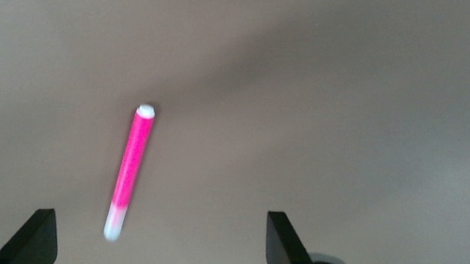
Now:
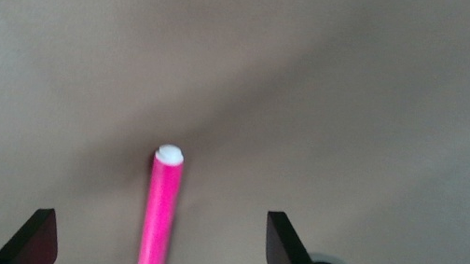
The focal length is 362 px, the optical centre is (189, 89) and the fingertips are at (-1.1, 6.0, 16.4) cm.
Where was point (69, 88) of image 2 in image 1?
[81, 58]
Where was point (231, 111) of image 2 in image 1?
[191, 86]
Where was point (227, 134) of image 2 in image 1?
[186, 101]
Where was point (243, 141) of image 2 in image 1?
[197, 106]
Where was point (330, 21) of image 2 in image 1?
[262, 36]
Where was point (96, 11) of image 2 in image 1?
[106, 11]
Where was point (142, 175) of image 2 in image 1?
[125, 123]
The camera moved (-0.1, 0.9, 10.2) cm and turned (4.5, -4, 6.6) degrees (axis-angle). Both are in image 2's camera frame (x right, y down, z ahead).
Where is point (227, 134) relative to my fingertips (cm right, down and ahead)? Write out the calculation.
Same point in image 1: (186, 101)
Lens distortion: small, but the point shifts too little to triangulate reliably
Estimated depth ≈ 20.6 cm
Right of the camera = (x - centre x) * depth / focal length = (227 - 189) * 20.6 / 362 = 2.2 cm
Down from the camera = (y - centre y) * depth / focal length = (134 - 89) * 20.6 / 362 = 2.6 cm
Offset = (right, down, depth) - fingertips = (2.2, 2.6, 20.6) - (-1.1, 6.0, 16.4) = (3.3, -3.4, 4.2) cm
Between the fingers? no
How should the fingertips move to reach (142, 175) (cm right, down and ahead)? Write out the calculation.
Same point in image 1: (125, 123)
Lens distortion: small
Corrected for the turn = (125, 123) rotated by (-4.5, 4, -6.6) degrees = (156, 157)
Shift in y = 157 - 175 = -18 px
Pixels from centre = 157 - 89 = 68 px
Depth = (focal length * move down - pixels from centre * move ahead) / shift = (362 * 0.9 - 68 * 10.2) / (-18) = (325.8 - 693.6) / (-18) = -367.8 / (-18) = 20.4 cm
Right of the camera = (x - centre x) * depth / focal length = (142 - 189) * 20.4 / 362 = -2.6 cm
Down from the camera = (y - centre y) * depth / focal length = (175 - 89) * 20.4 / 362 = 4.8 cm
Offset = (right, down, depth) - fingertips = (-2.6, 4.8, 20.4) - (-1.1, 6.0, 16.4) = (-1.5, -1.2, 4.0) cm
Between the fingers? no
